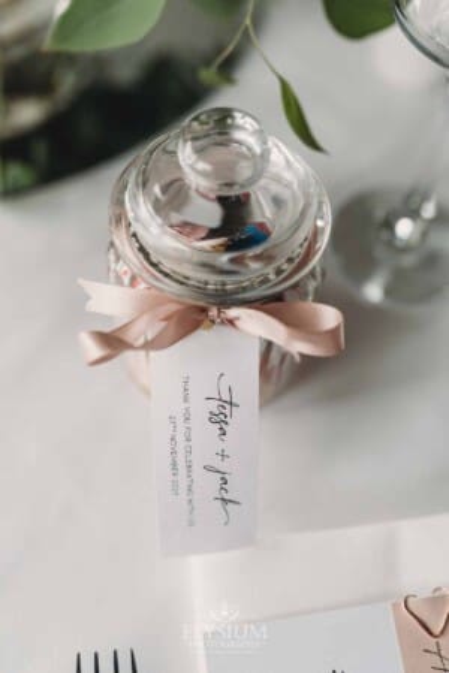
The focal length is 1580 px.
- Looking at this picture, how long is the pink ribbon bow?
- 8.3cm
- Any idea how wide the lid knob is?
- 2.8cm
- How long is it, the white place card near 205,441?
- 7.4cm
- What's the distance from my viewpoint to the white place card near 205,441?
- 52.8cm
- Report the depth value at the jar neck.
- 50.6cm
